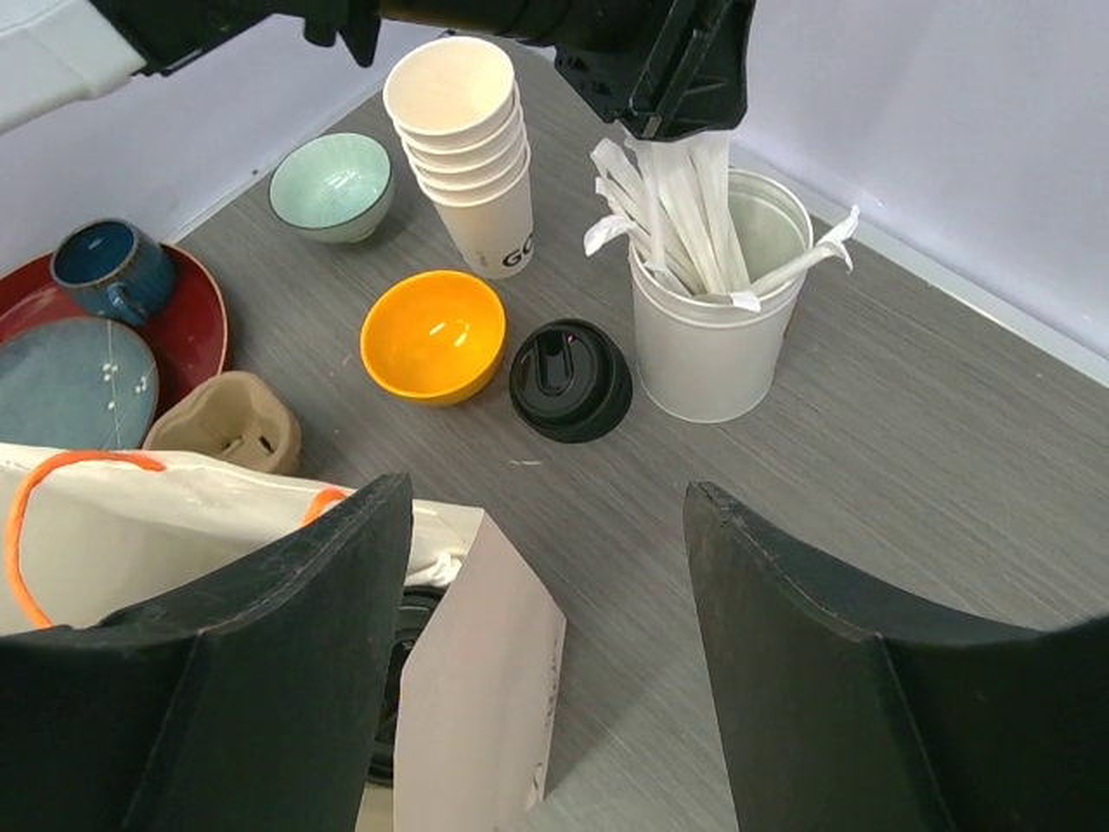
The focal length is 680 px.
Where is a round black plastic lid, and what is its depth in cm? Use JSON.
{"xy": [572, 377], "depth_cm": 49.0}
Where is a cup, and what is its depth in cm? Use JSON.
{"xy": [110, 267], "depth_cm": 59.5}
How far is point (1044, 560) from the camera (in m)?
0.443
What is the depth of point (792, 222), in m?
0.418
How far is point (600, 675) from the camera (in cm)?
44.7
